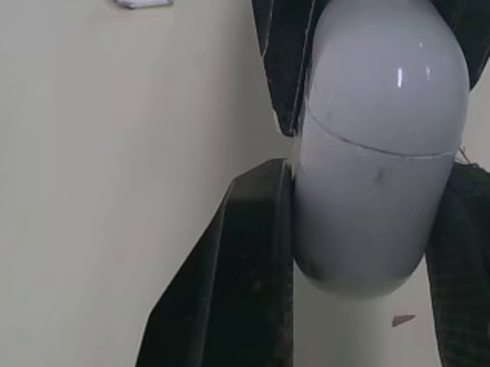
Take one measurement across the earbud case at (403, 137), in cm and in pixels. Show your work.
True size ~ 2.0 cm
Edge pixels: (303, 121), (458, 146)
Size in the image = sqrt((458 - 303)**2 + (146 - 121)**2) = 157 px
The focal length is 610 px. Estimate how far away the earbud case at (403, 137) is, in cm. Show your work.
Depth = focal length * true size / size in the image = 610 * 2.0 / 157 = 7.8 cm
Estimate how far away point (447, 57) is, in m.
0.076
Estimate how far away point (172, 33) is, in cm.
23.0
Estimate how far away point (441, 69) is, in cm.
7.4
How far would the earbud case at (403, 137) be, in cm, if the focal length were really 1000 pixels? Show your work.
Depth = focal length * true size / size in the image = 1000 * 2.0 / 157 = 12.7 cm
